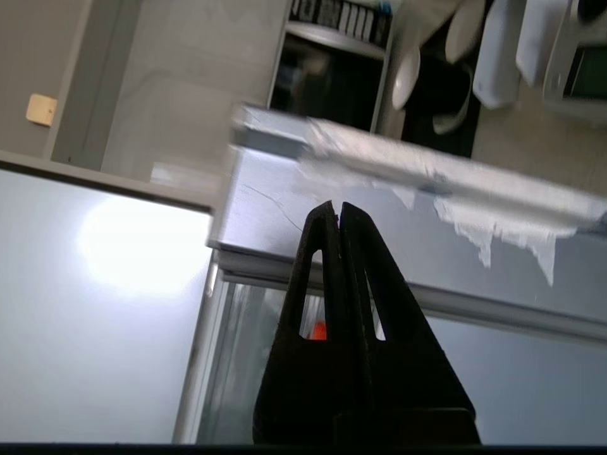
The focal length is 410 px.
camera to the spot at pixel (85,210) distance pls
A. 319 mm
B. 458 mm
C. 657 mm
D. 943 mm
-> C.
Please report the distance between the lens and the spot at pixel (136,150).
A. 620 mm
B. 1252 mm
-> B.
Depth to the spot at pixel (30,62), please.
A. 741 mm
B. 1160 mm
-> B.
